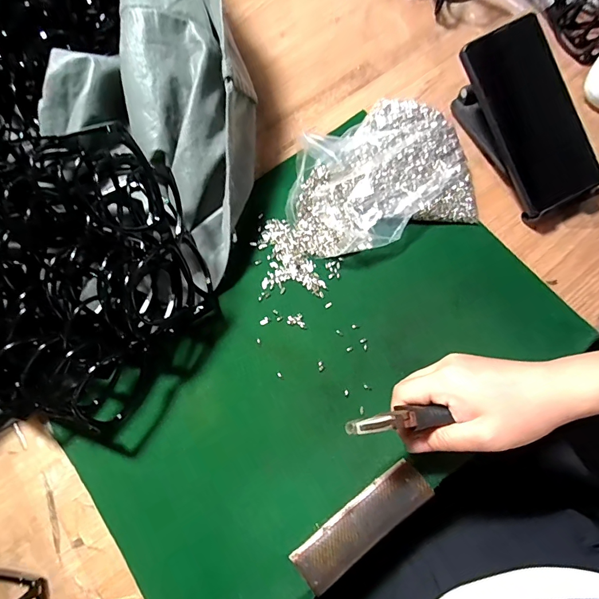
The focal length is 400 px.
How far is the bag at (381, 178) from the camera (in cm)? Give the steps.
Endpoints: (285, 206), (466, 159)
Physical size ~ 17.7 cm
Size in pixels = sqrt((466 - 285)**2 + (206 - 159)**2) = 187 px
Distance from the camera = focal length * physical size / size in pixels = 400 * 17.7 / 187 = 37.9 cm
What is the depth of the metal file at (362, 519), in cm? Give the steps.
Endpoints: (302, 578), (420, 473)
Physical size ~ 12.2 cm
Size in pixels = sqrt((420 - 302)**2 + (578 - 473)**2) = 158 px
Distance from the camera = focal length * physical size / size in pixels = 400 * 12.2 / 158 = 30.9 cm
